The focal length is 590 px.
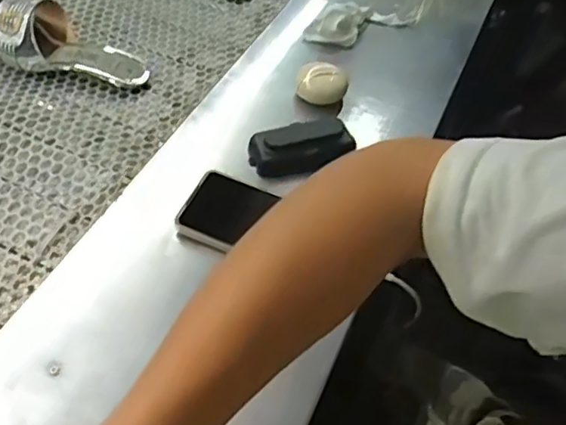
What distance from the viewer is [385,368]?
0.61 metres

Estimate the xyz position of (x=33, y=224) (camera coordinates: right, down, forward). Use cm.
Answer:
(-23.8, 1.2, 55.6)

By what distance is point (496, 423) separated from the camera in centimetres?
56.2

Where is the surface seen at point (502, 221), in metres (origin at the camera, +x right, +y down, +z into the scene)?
(0.106, 0.005, 0.291)

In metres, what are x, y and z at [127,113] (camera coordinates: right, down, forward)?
(-0.177, -0.113, 0.667)

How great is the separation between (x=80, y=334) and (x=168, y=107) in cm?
30.2

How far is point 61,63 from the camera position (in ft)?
2.23

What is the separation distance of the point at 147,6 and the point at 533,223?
0.67 metres

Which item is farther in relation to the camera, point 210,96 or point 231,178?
point 210,96

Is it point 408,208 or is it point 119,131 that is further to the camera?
point 119,131

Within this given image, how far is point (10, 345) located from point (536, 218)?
38.9 cm

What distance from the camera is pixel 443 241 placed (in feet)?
1.01

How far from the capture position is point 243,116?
25.58 inches

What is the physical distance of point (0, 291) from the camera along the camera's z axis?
0.51 meters

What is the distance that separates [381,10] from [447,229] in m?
0.55

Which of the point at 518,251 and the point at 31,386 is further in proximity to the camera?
the point at 31,386

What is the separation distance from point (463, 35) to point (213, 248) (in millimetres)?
540

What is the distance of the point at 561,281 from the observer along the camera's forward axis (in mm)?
278

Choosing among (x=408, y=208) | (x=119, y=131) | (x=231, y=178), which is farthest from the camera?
(x=119, y=131)

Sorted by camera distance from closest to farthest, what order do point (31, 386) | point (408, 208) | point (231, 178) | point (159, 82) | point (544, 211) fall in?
point (544, 211) < point (408, 208) < point (31, 386) < point (231, 178) < point (159, 82)

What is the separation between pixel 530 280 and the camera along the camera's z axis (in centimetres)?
28.7

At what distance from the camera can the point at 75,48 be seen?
700 millimetres

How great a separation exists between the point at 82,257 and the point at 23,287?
0.06m
